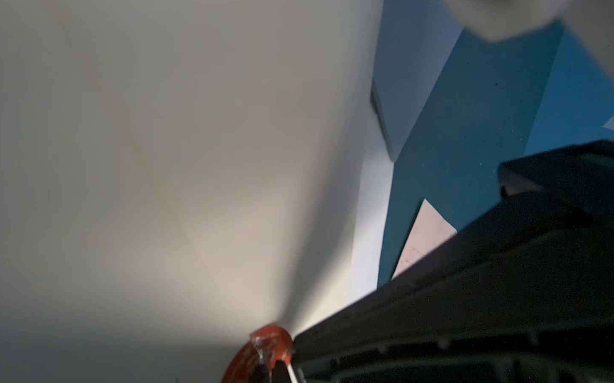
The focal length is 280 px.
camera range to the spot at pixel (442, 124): 16.2 centimetres.
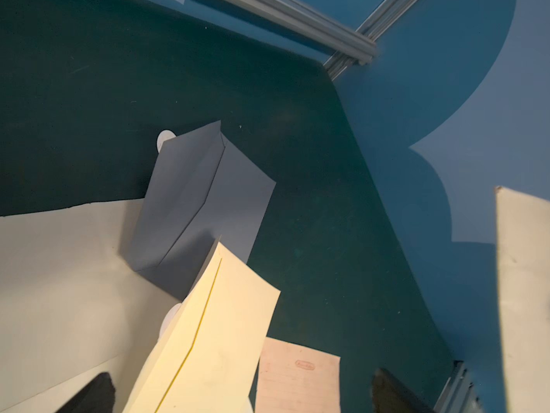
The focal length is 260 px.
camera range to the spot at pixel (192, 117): 34.0 centimetres.
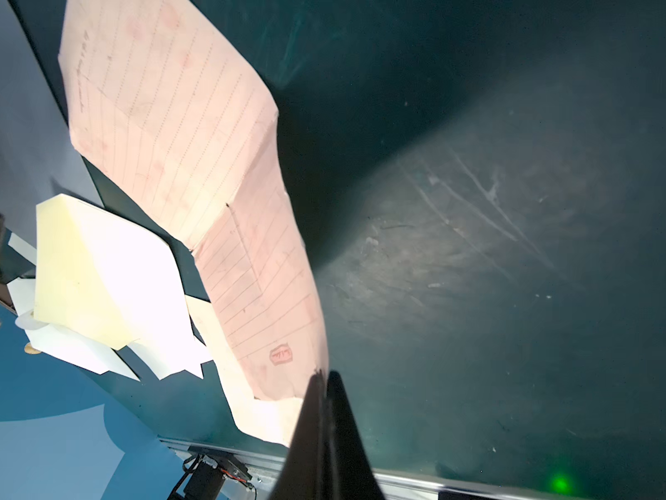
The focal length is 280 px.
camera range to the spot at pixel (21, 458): 60.7 centimetres.
